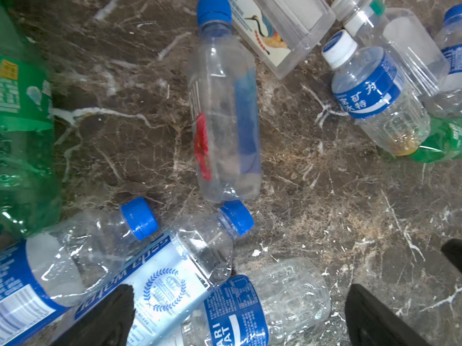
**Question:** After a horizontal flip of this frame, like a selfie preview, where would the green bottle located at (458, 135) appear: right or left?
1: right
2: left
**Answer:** 2

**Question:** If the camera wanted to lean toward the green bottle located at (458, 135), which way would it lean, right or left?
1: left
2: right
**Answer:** 2

